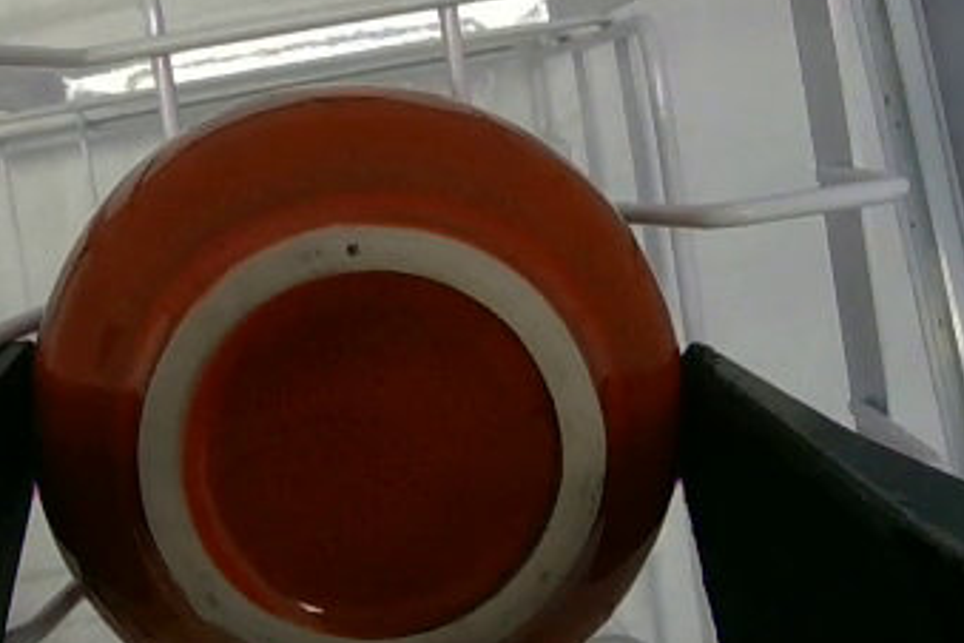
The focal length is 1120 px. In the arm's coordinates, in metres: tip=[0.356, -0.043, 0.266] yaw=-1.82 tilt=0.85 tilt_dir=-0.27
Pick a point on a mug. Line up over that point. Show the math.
Mug: pixel (359, 354)
Going straight down, the gripper lands at: (350, 334)
Error right in the image ≈ 0.000 m
Error up in the image ≈ 0.002 m
Image right, in the arm's axes = (cos(yaw), sin(yaw)) = (cos(-1.82), sin(-1.82)) = (-0.247, -0.969)
Image up, in the arm's axes = (-sin(yaw), cos(yaw)) = (0.969, -0.247)
Move = error right * image right + error up * image up = 0.000 * (-0.247, -0.969) + 0.002 * (0.969, -0.247) = (0.002, 0.000) m
Target = tip + move = (0.356, -0.043) + (0.002, 0.000) = (0.358, -0.043) m
Length of the move = sqrt(0.002^2 + 0.000^2) = 0.002 m
Already lined up (within 0.02 m)? 0.002 < 0.02, so yes
